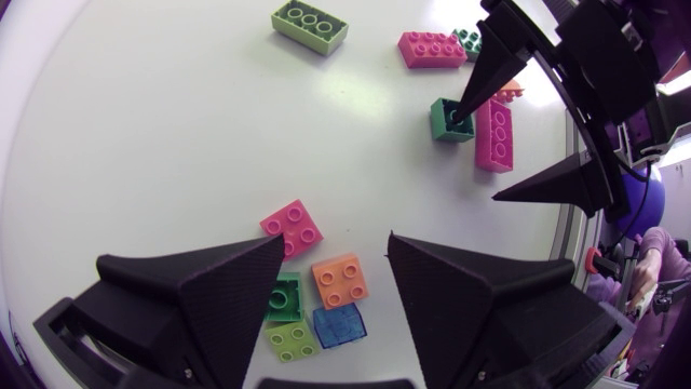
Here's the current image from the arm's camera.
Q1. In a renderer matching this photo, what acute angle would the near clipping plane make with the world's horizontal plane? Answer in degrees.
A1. about 10 deg

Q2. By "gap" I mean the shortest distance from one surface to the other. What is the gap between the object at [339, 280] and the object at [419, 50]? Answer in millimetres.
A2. about 162 millimeters

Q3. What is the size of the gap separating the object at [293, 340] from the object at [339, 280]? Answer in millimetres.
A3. about 17 millimeters

